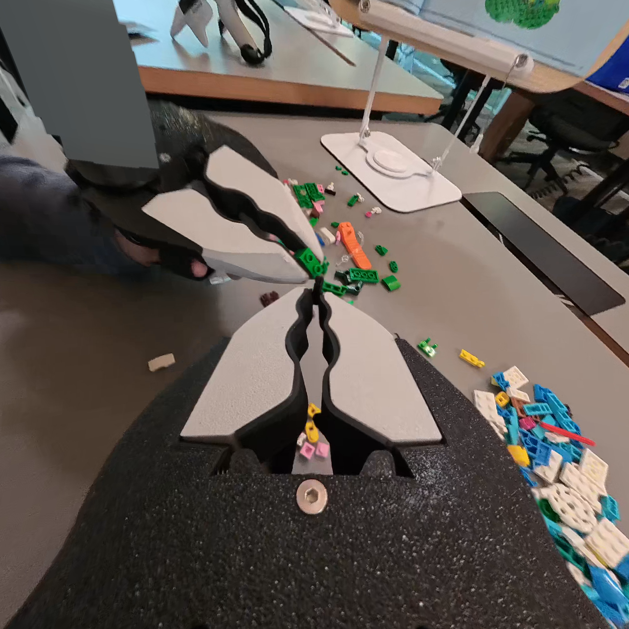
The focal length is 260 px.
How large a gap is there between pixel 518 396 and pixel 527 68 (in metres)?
0.348

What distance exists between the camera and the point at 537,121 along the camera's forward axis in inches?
78.07

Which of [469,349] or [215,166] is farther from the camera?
[469,349]

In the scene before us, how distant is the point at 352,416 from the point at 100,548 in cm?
5.4

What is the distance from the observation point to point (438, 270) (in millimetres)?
321

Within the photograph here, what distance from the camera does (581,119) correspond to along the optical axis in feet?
3.883

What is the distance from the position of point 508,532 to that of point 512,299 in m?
0.341

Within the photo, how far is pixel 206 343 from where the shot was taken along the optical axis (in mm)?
215

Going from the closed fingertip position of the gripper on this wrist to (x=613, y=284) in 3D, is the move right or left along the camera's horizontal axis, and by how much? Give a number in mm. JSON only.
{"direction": "right", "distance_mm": 423}

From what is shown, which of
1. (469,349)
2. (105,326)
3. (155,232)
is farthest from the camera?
(469,349)

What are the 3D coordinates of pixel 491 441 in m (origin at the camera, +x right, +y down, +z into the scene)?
(0.042, 0.030, 0.063)

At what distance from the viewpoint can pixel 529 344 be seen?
28.1cm

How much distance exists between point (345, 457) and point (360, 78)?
71.0cm

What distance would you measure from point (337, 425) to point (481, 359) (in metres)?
0.245

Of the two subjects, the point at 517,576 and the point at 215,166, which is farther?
the point at 215,166

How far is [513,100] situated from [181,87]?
2826mm

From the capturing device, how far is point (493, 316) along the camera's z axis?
29.4 centimetres

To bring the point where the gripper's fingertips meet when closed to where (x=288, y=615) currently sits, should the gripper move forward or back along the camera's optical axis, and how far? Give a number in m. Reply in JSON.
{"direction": "back", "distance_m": 0.106}

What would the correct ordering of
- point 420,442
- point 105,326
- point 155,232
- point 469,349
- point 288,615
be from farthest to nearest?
1. point 469,349
2. point 105,326
3. point 155,232
4. point 420,442
5. point 288,615

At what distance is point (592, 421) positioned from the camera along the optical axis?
241 millimetres

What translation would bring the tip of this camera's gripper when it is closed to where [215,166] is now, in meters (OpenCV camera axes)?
(-0.058, -0.075, 0.009)

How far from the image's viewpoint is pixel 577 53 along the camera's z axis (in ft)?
0.906

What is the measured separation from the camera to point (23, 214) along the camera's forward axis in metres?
0.190

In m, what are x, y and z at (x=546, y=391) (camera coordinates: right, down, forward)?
(0.215, 0.072, 0.245)

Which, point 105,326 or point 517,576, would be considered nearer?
point 517,576

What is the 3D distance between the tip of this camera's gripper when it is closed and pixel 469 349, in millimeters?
199

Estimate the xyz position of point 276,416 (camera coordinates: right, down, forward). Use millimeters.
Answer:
(-10, 26, 68)
